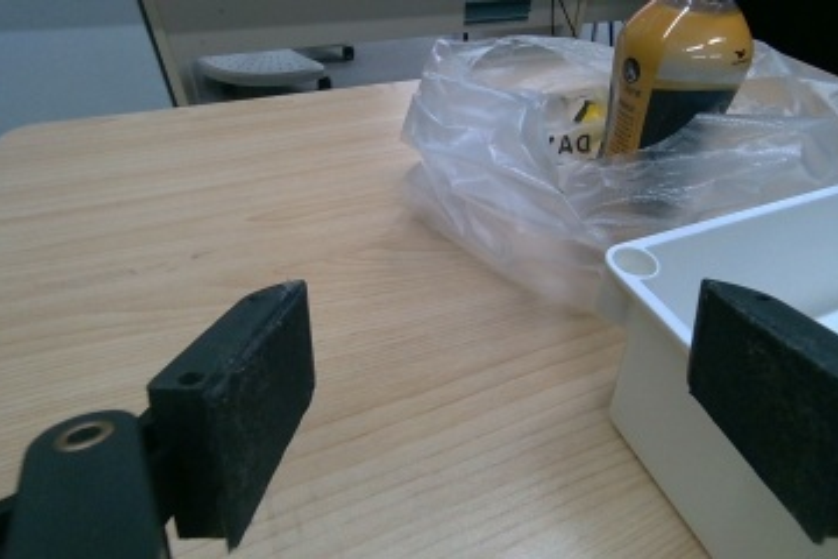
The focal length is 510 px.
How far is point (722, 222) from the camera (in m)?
0.196
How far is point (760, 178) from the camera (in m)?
0.205
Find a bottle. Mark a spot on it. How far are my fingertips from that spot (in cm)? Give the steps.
Where the fingertips would meet: pixel (493, 313), depth ≈ 11.4 cm
Bottle: pixel (683, 52), depth ≈ 21.0 cm
Ahead = object depth - fingertip depth = 21.0 - 11.4 = 9.6 cm
Right of the fingertips ≈ 8.8 cm
Down from the fingertips ≈ -10.3 cm
Straight-line distance = sqrt(ahead^2 + right^2 + down^2) = sqrt(9.6^2 + 8.8^2 + (-10.3)^2) = 16.6 cm
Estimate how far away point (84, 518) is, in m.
0.049
